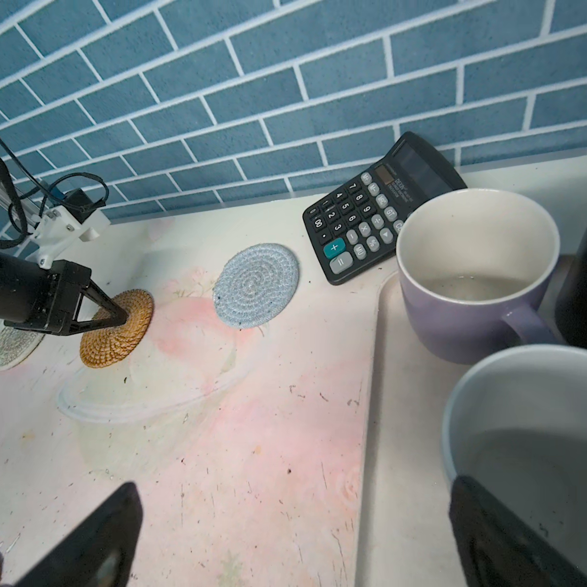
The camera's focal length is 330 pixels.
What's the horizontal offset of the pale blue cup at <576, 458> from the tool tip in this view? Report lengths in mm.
Maybe 150 millimetres right.
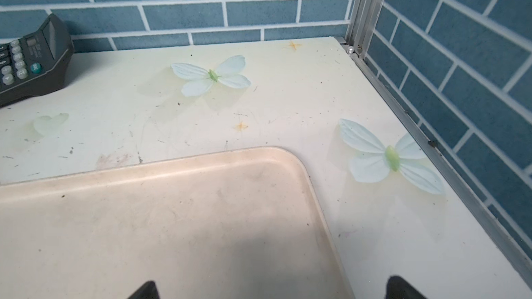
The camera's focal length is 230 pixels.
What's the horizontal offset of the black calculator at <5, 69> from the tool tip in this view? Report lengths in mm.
Maybe 307 millimetres left.
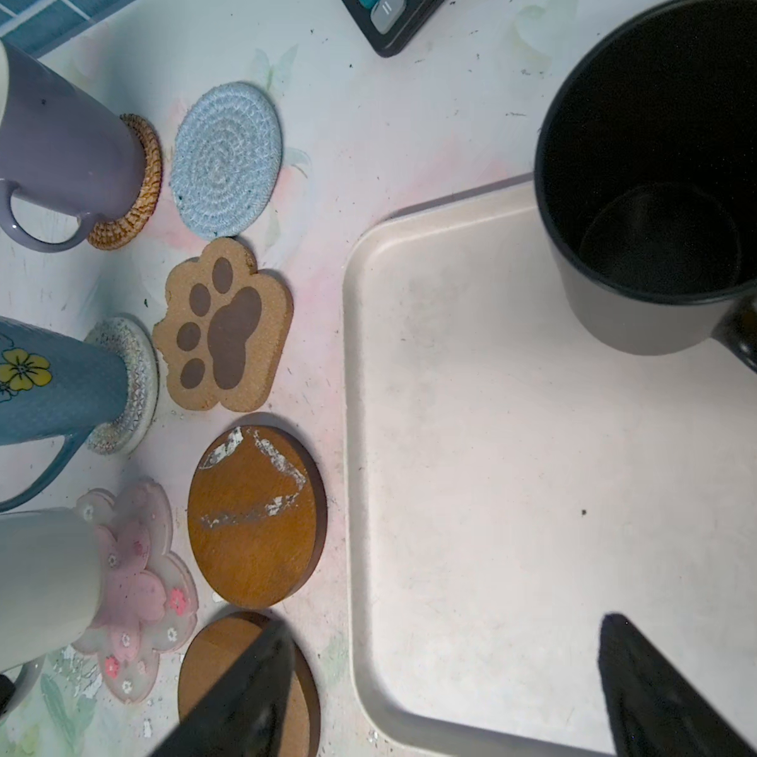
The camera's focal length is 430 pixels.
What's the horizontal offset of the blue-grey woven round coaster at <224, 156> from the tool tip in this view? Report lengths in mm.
Maybe 155 millimetres left.
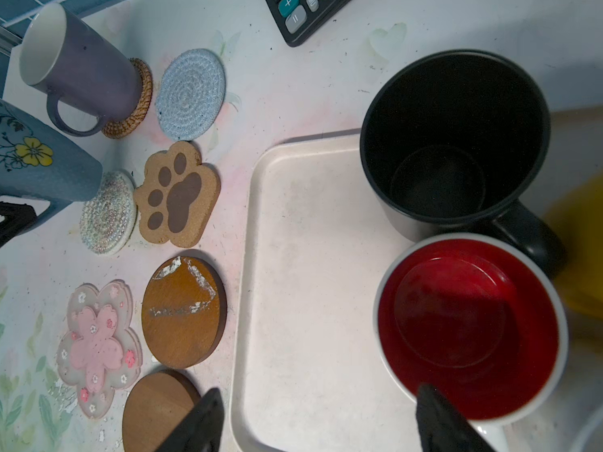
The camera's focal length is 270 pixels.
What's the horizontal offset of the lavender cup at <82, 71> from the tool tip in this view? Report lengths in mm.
Maybe 254 millimetres left.
